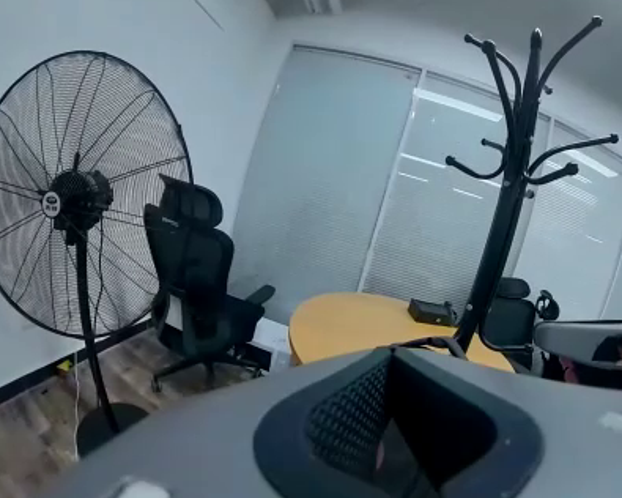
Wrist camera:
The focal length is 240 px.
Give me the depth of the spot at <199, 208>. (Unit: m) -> roughly 0.926 m
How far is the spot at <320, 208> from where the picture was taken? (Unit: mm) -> roughly 1646 mm
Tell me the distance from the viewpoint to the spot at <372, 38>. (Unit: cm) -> roughly 138.1 cm
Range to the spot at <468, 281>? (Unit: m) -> roughly 1.377 m
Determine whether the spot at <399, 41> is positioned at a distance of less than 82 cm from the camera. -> no
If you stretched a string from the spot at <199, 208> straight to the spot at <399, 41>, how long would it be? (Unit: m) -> roughly 1.753 m
